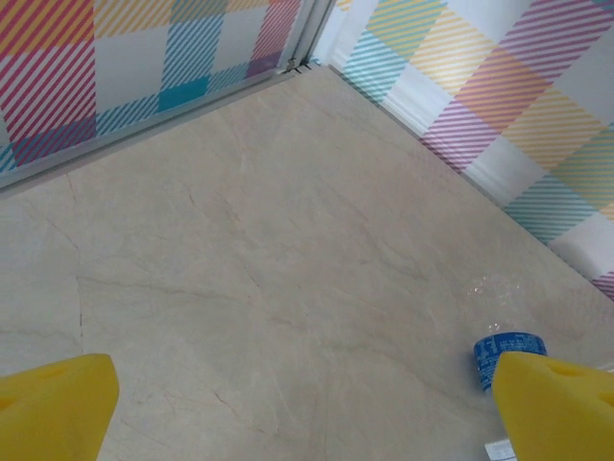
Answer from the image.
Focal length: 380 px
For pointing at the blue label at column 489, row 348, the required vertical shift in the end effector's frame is down.
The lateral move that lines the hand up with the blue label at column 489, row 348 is 7.1 in right.
